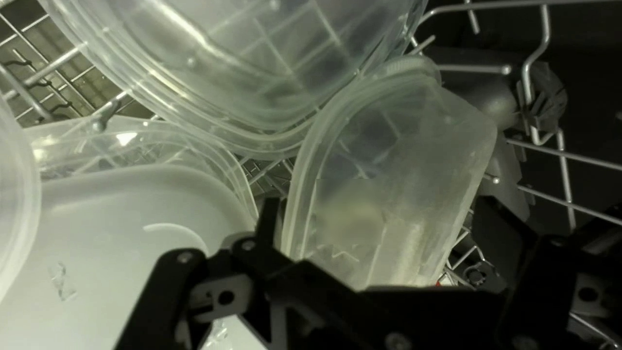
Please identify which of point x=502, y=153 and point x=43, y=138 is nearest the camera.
Point x=43, y=138
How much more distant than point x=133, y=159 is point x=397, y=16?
About 5.9 cm
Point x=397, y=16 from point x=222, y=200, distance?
About 14.2 cm
